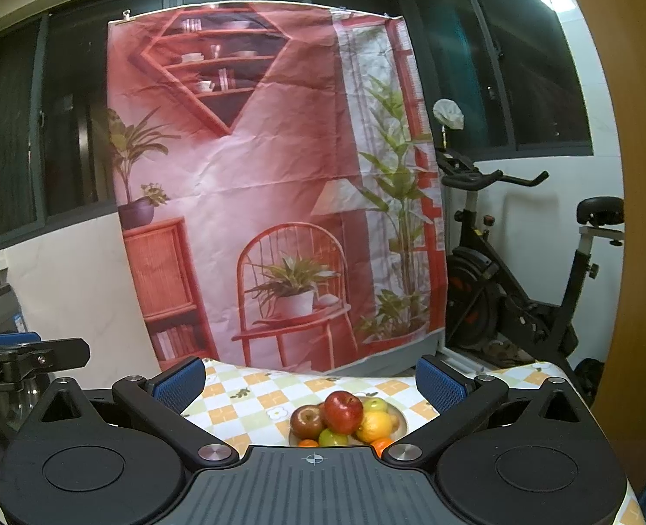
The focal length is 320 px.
Q1. which of the surface at x=123, y=79 and the surface at x=382, y=16 does the camera see from farther away
A1. The surface at x=382, y=16, I'd say.

Q2. is the surface at x=138, y=312 more distant from the lens than the surface at x=439, y=123
Answer yes or no.
A2. No

Q3. Figure out the depth difference between the surface at x=272, y=280 and the closer surface at x=296, y=375
A3. 37.6 cm farther.

Q4. How far is the surface at x=410, y=293 from me, looking through this camera?
A4. Approximately 135.2 cm.

